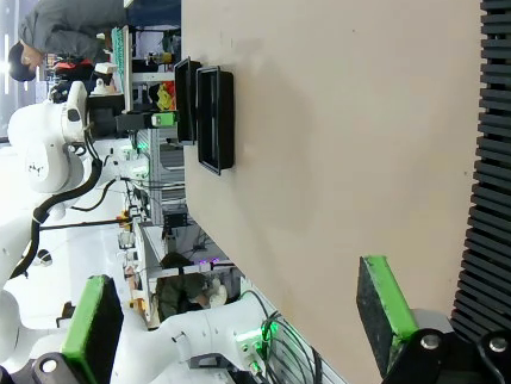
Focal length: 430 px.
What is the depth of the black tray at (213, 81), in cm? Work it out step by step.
True size ≈ 19.3 cm
Opposite edges: (215, 67), (215, 172)
Size in the image = 172 − 67 = 105 px
Depth = focal length × true size / size in the image = 430 × 19.3 / 105 = 79.0 cm
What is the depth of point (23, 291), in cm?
258.9
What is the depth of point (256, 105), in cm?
64.7
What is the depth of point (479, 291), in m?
0.261
